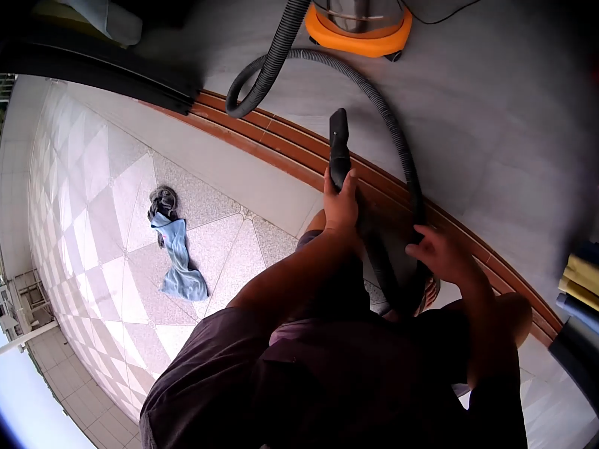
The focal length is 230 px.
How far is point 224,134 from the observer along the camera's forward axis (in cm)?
75.7

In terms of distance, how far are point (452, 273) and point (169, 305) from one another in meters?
1.15

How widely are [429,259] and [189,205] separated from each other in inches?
32.95

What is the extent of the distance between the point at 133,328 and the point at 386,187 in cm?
164.9

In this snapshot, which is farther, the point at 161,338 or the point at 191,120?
the point at 161,338

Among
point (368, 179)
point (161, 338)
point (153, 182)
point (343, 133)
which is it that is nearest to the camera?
point (343, 133)

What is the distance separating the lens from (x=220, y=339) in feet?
0.80

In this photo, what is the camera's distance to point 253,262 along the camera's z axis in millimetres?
805

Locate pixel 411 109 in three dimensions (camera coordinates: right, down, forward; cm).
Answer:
(33.4, -35.2, 57.3)

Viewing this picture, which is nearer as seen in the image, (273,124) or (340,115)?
(340,115)

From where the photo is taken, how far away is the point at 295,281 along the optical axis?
0.37m

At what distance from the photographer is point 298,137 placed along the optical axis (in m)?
0.69

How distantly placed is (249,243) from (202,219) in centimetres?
22.5

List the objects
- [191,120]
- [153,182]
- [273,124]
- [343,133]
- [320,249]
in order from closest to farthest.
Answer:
[320,249]
[343,133]
[273,124]
[191,120]
[153,182]

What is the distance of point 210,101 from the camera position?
2.432 ft

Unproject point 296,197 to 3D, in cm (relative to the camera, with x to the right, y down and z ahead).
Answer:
(-1.1, -8.7, 73.9)

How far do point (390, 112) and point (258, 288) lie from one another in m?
0.61

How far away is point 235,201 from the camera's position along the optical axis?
797 mm

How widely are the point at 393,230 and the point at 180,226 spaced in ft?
2.59

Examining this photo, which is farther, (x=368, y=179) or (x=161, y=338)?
(x=161, y=338)

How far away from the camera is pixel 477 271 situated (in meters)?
0.30

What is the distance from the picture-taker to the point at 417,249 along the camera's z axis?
38.7 cm

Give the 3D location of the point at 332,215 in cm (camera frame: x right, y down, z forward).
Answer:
(6.2, -1.6, 42.6)
